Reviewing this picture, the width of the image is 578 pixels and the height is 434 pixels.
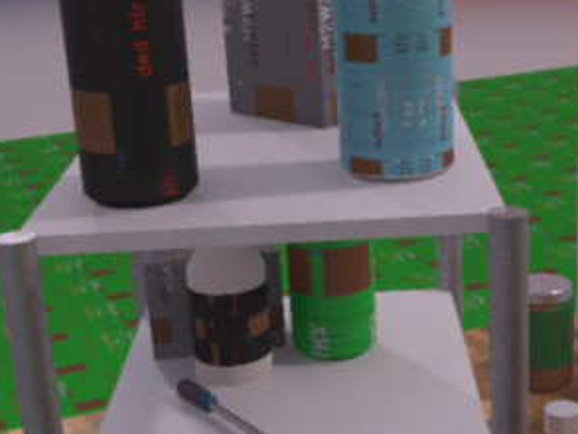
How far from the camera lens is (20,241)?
0.625m

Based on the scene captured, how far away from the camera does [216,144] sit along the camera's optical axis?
31.47 inches

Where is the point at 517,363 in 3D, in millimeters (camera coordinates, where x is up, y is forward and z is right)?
(-77, 635, 120)

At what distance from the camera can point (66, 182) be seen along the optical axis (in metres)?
0.731

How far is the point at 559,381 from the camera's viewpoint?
3.996ft

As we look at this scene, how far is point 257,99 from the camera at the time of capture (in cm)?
86.6

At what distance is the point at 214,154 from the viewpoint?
77.4 centimetres

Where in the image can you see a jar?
[129, 75]

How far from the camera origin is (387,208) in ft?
2.102

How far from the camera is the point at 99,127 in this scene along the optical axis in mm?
652

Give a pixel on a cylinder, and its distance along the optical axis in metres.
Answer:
(563,419), 1.122 metres
